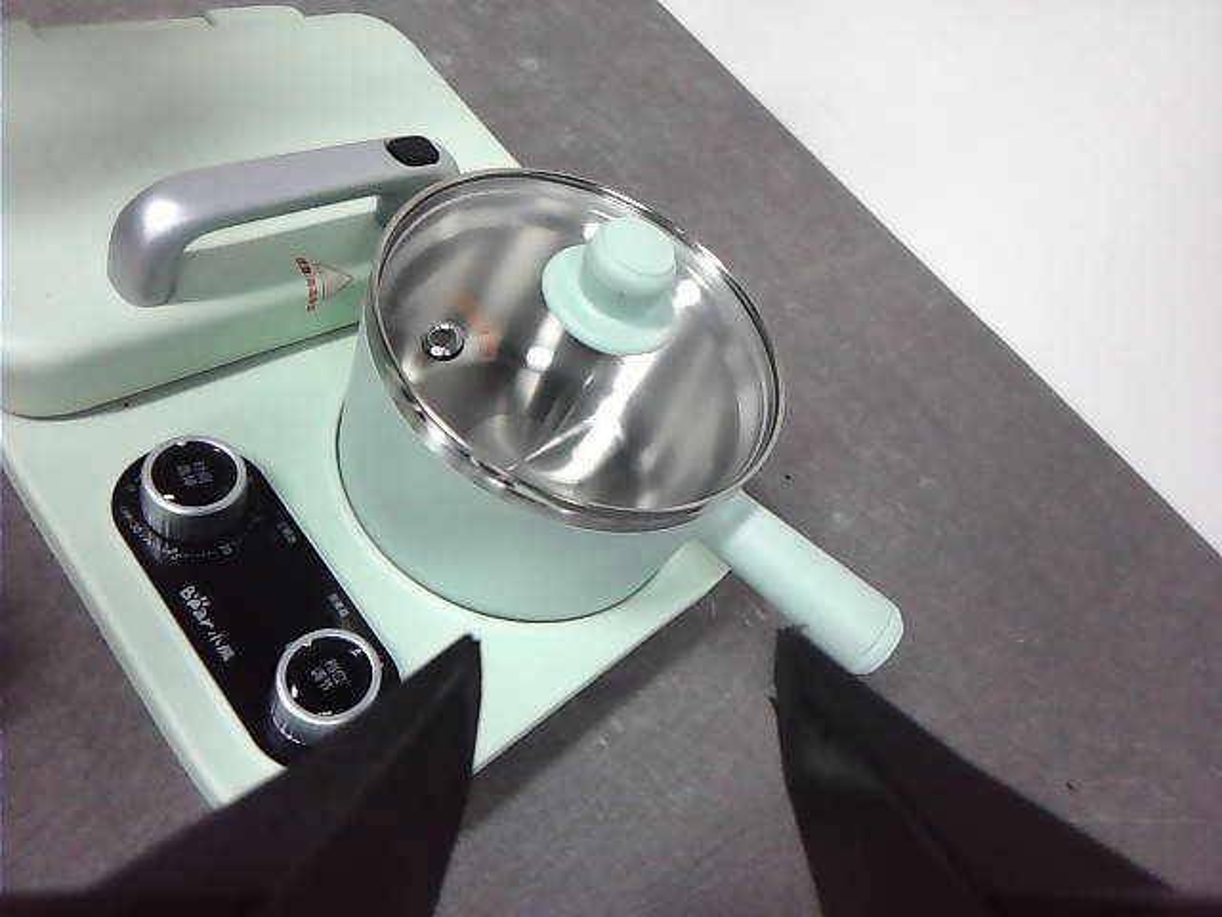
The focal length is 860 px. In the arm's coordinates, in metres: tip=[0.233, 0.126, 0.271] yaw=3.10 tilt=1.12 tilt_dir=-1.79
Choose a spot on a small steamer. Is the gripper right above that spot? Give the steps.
Small steamer: pixel (518, 526)
Spot straight below the gripper: below the picture
Gap right in the picture ≈ 0.007 m
Gap up in the picture ≈ 0.108 m
Picture right, in the arm's axes = (cos(yaw), sin(yaw)) = (cos(3.10), sin(3.10)) = (-0.999, 0.042)
Picture up, in the arm's axes = (-sin(yaw), cos(yaw)) = (-0.042, -0.999)
Move = gap right × picture right + gap up × picture up = 0.007 × (-0.999, 0.042) + 0.108 × (-0.042, -0.999) = (-0.012, -0.108) m
Target = tip + move = (0.233, 0.126) + (-0.012, -0.108) = (0.221, 0.018) m
Length of the move = √((-0.012)² + (-0.108)²) = 0.109 m
Lined up (within 0.02 m)? 0.109 ≥ 0.02, so no
